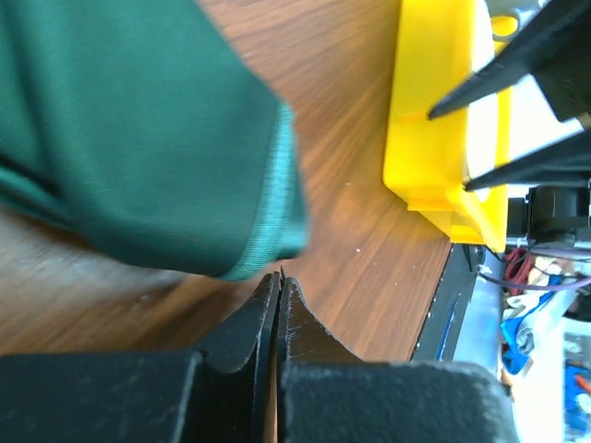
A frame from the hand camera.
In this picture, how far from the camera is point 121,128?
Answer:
About 8.4cm.
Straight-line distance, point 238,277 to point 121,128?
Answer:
About 5.0cm.
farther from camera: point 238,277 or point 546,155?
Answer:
Point 546,155.
